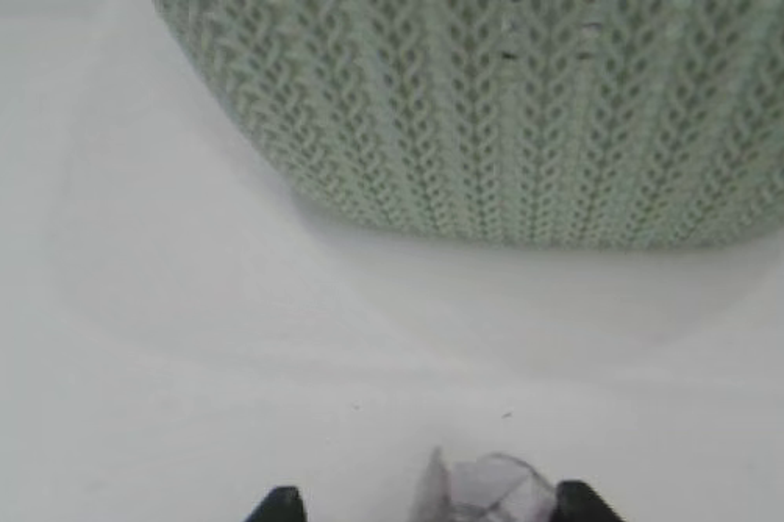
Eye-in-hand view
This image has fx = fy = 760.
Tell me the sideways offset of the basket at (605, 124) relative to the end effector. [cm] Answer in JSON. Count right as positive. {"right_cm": 2.9}
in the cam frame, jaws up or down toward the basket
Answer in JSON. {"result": "up"}
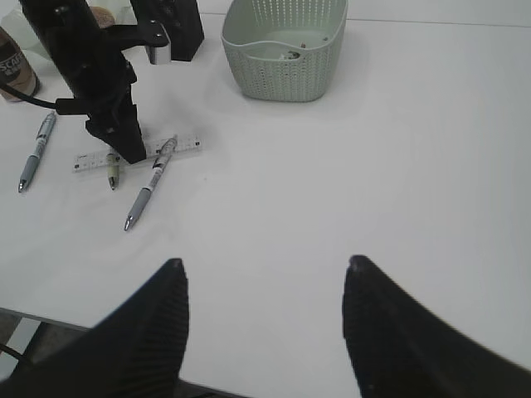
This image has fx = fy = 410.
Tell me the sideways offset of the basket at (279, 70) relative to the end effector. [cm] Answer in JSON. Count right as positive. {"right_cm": 2.9}
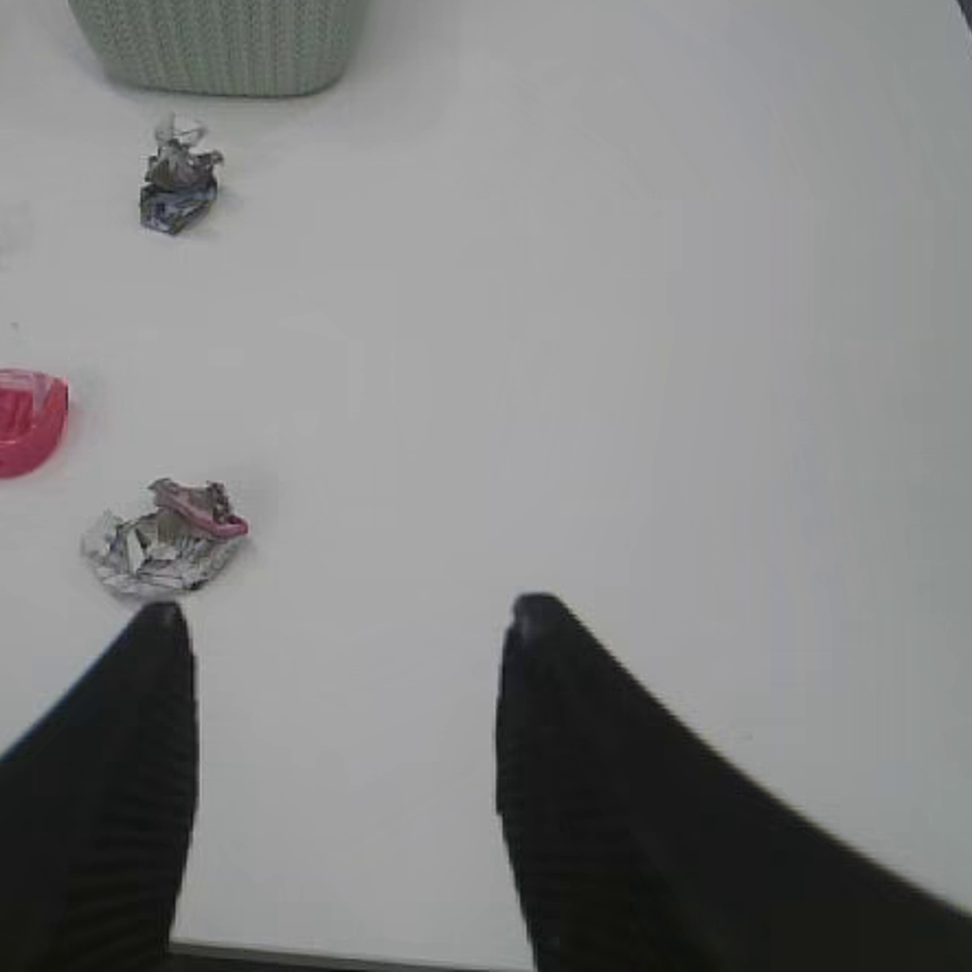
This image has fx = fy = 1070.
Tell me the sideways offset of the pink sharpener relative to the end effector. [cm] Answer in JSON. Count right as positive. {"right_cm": -11.5}
